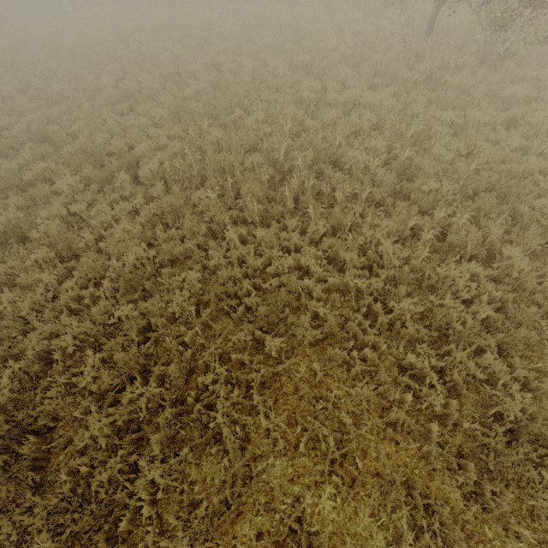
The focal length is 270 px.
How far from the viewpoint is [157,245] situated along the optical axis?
6.22 meters

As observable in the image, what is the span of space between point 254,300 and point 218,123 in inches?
269

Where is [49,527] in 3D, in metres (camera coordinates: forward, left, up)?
(3.53, 2.90, -3.26)

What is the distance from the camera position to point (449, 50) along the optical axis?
361 inches

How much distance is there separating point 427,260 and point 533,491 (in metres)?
3.22

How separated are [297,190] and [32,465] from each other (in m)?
6.79

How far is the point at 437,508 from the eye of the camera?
3141 millimetres

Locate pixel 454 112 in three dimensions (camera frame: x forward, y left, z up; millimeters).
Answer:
(7598, -4998, 4475)

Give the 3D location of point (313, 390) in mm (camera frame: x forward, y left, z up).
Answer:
(3961, -576, -1677)

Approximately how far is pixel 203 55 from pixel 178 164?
9.38m

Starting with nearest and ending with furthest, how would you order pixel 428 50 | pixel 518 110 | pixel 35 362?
pixel 35 362, pixel 518 110, pixel 428 50

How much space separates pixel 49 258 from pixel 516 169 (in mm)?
10390

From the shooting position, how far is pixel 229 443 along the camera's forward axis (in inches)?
150

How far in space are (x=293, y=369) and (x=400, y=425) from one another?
166 cm

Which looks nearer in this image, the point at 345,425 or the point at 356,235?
the point at 345,425

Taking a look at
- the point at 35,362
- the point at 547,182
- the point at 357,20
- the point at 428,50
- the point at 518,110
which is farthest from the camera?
the point at 357,20

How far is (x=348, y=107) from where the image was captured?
8.78 m

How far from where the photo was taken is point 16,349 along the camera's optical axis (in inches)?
184

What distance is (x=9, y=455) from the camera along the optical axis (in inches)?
160

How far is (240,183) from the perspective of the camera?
22.1 ft

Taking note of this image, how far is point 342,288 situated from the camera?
5160 millimetres

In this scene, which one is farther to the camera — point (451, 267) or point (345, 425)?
point (451, 267)

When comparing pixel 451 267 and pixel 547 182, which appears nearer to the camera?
pixel 451 267
